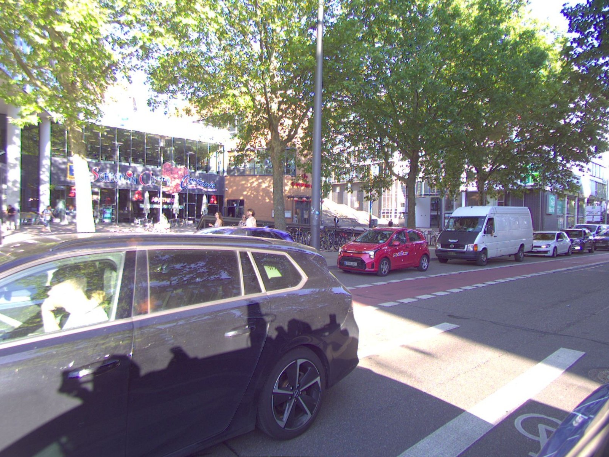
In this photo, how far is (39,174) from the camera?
32.4 metres

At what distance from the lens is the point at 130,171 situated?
3853cm

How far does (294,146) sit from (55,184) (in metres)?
27.8

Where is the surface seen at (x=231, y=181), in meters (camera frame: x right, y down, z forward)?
(-8.95, -5.55, 45.59)

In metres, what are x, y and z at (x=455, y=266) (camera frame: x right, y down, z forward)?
(5.73, 1.37, 14.91)

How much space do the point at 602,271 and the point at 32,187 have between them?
40247 millimetres

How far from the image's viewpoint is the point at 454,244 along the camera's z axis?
16.1 meters

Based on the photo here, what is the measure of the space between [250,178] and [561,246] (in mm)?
31522

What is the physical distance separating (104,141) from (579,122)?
158 ft

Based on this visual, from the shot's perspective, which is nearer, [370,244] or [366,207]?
[370,244]

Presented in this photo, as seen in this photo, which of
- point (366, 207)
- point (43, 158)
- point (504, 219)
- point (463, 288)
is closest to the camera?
point (463, 288)

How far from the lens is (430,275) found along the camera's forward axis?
11842 millimetres

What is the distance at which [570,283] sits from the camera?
34.5 feet

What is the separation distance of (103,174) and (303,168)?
27338 mm

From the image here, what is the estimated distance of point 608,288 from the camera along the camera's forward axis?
32.1 feet

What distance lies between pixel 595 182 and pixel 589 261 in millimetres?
64021

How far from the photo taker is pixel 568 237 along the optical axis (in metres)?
23.2

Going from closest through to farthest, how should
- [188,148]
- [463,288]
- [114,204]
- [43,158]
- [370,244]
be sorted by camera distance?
1. [463,288]
2. [370,244]
3. [43,158]
4. [114,204]
5. [188,148]

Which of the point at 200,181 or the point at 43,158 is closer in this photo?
the point at 43,158

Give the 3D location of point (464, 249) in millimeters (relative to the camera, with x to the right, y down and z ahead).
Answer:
(6457, 798, 15779)

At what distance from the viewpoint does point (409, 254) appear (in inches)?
498

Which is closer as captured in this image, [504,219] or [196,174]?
[504,219]

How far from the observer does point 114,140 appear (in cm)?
3739
